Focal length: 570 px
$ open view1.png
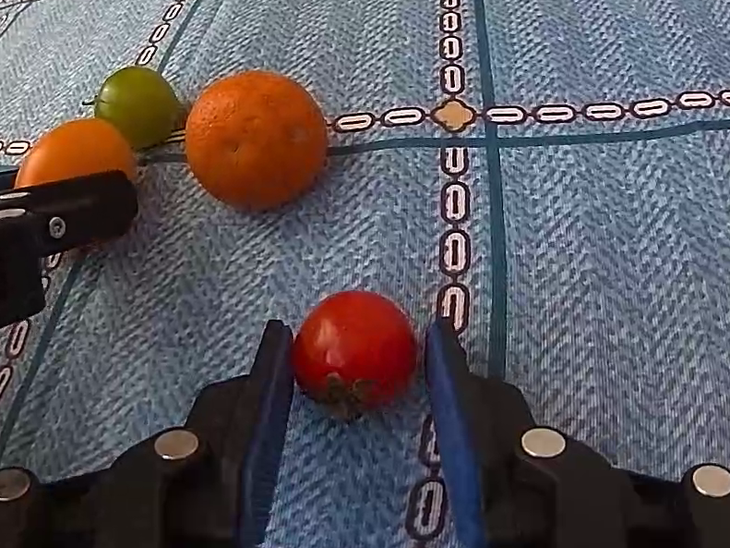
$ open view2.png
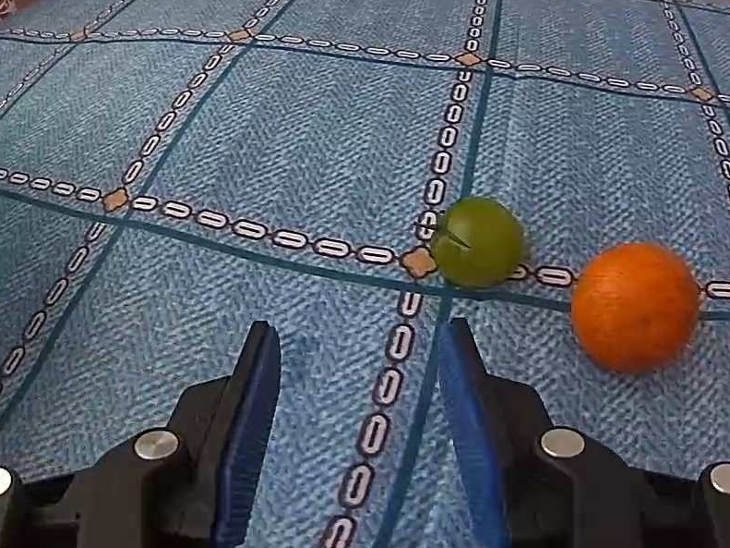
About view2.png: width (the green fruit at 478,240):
30mm
